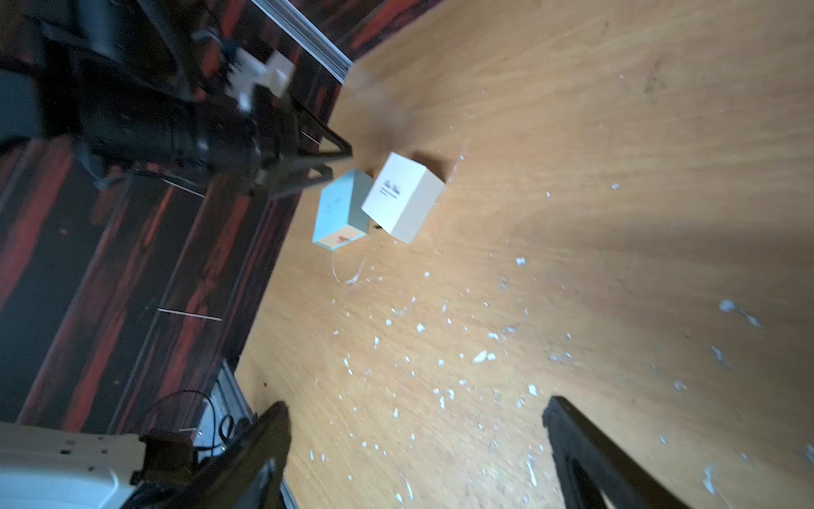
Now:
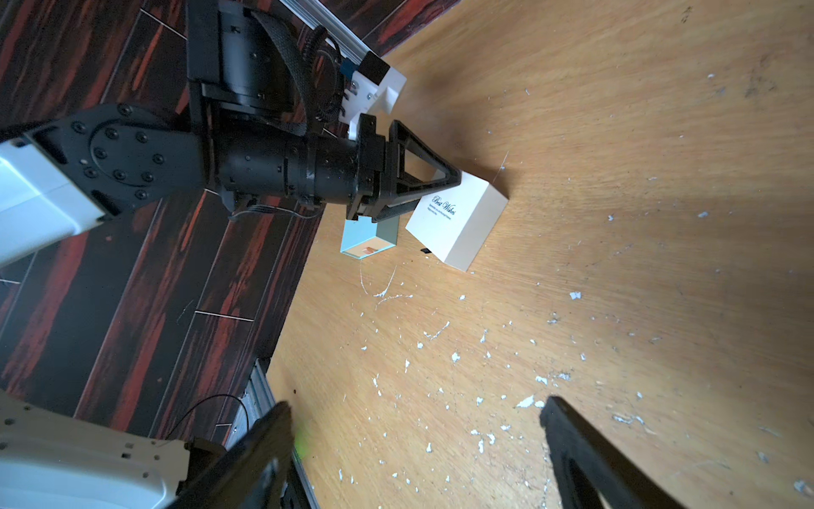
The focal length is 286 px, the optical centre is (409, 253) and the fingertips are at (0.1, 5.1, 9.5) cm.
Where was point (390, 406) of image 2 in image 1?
[360, 382]
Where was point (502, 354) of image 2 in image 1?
[460, 319]
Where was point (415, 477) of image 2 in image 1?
[383, 442]
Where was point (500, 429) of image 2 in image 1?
[458, 384]
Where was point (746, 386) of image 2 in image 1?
[645, 316]
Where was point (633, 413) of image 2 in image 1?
[564, 351]
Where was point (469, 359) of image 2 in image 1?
[433, 327]
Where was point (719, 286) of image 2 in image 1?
[626, 241]
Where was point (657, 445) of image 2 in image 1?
[581, 374]
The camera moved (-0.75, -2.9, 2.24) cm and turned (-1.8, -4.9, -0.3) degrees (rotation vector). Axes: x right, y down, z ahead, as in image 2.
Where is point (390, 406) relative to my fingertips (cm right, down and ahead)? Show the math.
Match in image 1: (360, 382)
Lens distortion: small
Without the rotation = (360, 382) rotated by (1.8, 4.9, 0.3) degrees = (385, 370)
Parallax in y = 370 - 406 = -36 px
Pixels from centre = 370 - 253 = 117 px
Depth = (focal length * move down - pixels from centre * move ahead) / parallax = (286 * (-2.9) - 117 * 2.24) / (-36) = (-829.4 - 262.08) / (-36) = -1091.48 / (-36) = 30.3 cm
Right of the camera: about -2.0 cm
Down from the camera: about 15.2 cm
From the fingertips = (right, down, depth) - fingertips = (-2.0, 15.2, 30.3) - (0.1, 5.1, 9.5) = (-2.1, 10.1, 20.8) cm
Between the fingers? no
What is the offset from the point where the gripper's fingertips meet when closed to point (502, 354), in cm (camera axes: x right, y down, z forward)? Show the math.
Match in image 1: (460, 319)
Lens distortion: small
Without the rotation = (460, 319) rotated by (1.8, 4.9, 0.3) degrees = (485, 311)
Parallax in y = 311 - 354 = -43 px
Pixels from centre = 311 - 253 = 58 px
Depth = (focal length * move down - pixels from centre * move ahead) / parallax = (286 * (-2.9) - 58 * 2.24) / (-43) = (-829.4 - 129.92) / (-43) = -959.32 / (-43) = 22.3 cm
Right of the camera: about 7.3 cm
Down from the camera: about 7.4 cm
From the fingertips = (right, down, depth) - fingertips = (7.3, 7.4, 22.3) - (0.1, 5.1, 9.5) = (7.2, 2.3, 12.8) cm
Between the fingers? no
